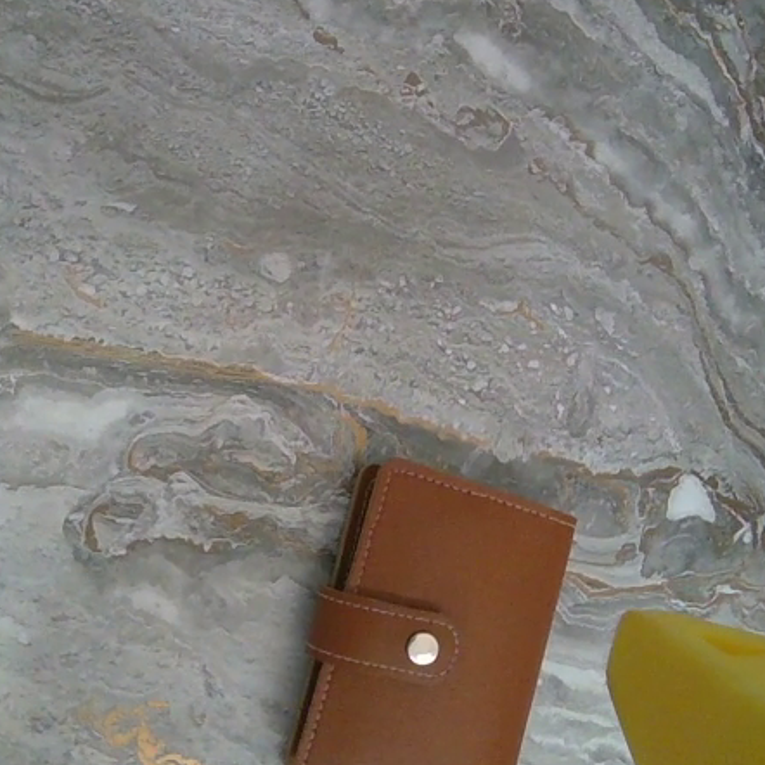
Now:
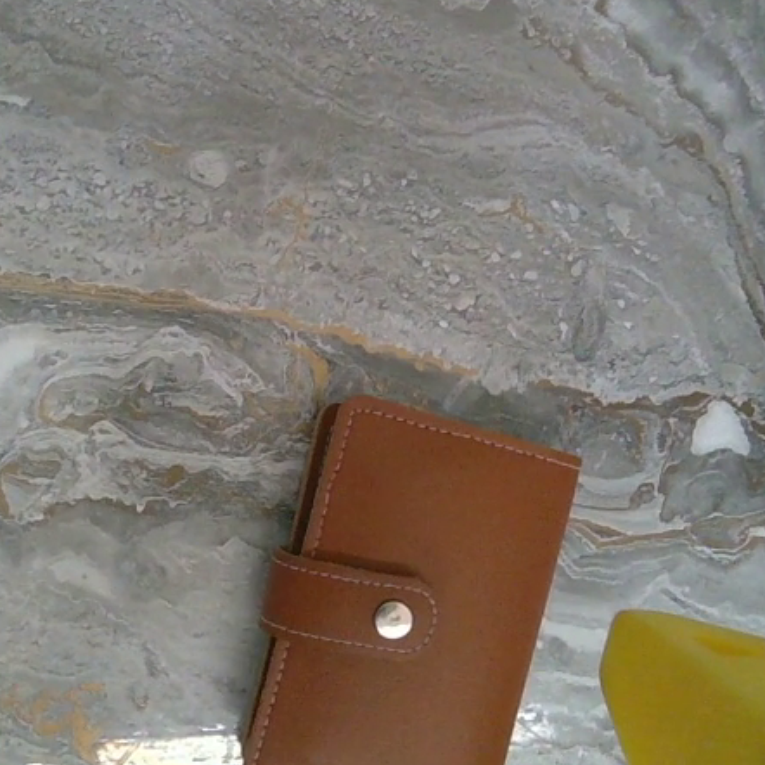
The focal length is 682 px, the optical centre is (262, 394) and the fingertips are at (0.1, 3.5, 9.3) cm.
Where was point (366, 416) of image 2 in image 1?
[401, 476]
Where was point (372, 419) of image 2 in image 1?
[407, 479]
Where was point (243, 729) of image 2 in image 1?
[285, 746]
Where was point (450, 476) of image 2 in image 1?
[471, 529]
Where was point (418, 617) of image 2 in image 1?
[443, 646]
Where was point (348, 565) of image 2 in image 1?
[385, 600]
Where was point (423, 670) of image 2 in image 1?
[446, 693]
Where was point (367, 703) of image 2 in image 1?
[398, 721]
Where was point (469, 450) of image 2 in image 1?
[486, 508]
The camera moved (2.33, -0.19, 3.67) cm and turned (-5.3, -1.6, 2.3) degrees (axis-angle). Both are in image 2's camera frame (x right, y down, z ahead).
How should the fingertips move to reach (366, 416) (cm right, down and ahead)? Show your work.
Same point in image 1: (401, 476)
Lens distortion: small
Without the rotation = (401, 476) rotated by (5.3, 1.6, -2.3) degrees = (422, 407)
Parallax in x = 422 − 366 = 56 px
Pixels from centre = 422 − 262 = 160 px
Depth = (focal length × move right − pixels from centre × move ahead) / parallax = (682 × 2.33 − 160 × 3.67) / 56 = (1589.06 − 587.2) / 56 = 1001.86 / 56 = 17.9 cm
Right of the camera = (x − centre x) × depth / focal length = (366 − 262) × 17.9 / 682 = 2.7 cm
Down from the camera = (y − centre y) × depth / focal length = (416 − 394) × 17.9 / 682 = 0.6 cm
From the fingertips = (right, down, depth) − fingertips = (2.7, 0.6, 17.9) − (0.1, 3.5, 9.3) = (2.6, -2.9, 8.6) cm
Is that point where the fingertips would close? no
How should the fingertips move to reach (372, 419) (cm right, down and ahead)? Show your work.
Same point in image 1: (407, 479)
Lens distortion: small
Without the rotation = (407, 479) rotated by (5.3, 1.6, -2.3) degrees = (428, 410)
Parallax in x = 428 − 372 = 56 px
Pixels from centre = 428 − 262 = 166 px
Depth = (focal length × move right − pixels from centre × move ahead) / parallax = (682 × 2.33 − 166 × 3.67) / 56 = (1589.06 − 609.22) / 56 = 979.84 / 56 = 17.5 cm
Right of the camera = (x − centre x) × depth / focal length = (372 − 262) × 17.5 / 682 = 2.8 cm
Down from the camera = (y − centre y) × depth / focal length = (419 − 394) × 17.5 / 682 = 0.6 cm
From the fingertips = (right, down, depth) − fingertips = (2.8, 0.6, 17.5) − (0.1, 3.5, 9.3) = (2.7, -2.9, 8.2) cm
Is that point where the fingertips would close? no
